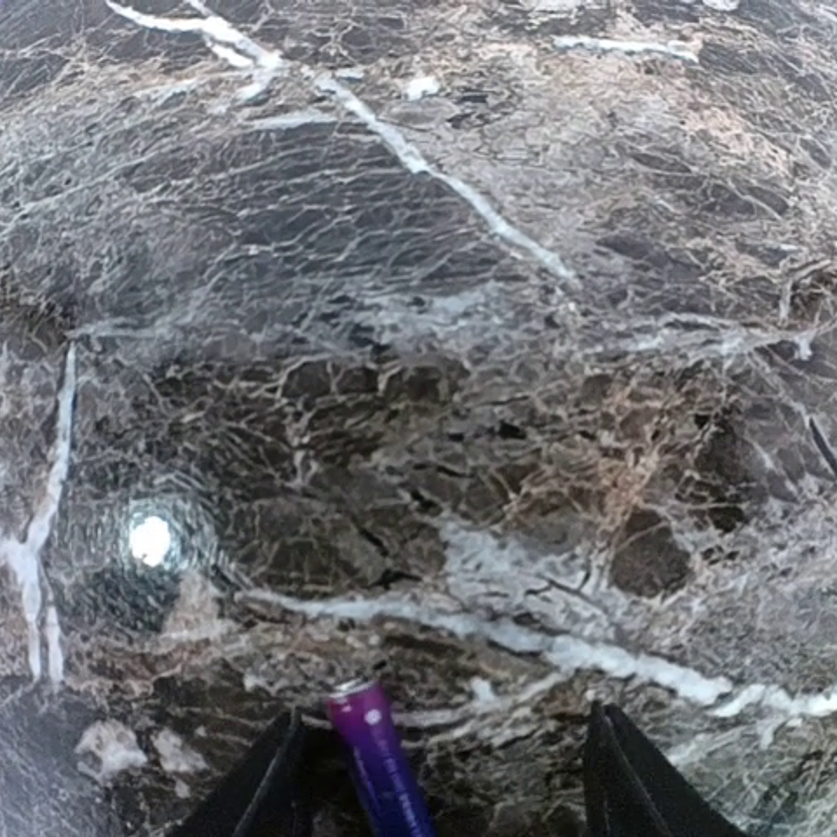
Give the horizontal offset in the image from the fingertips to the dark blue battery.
0.016 m to the left
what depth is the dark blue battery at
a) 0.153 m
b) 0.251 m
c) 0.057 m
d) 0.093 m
d)
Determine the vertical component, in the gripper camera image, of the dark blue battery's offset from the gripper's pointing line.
0.003 m up
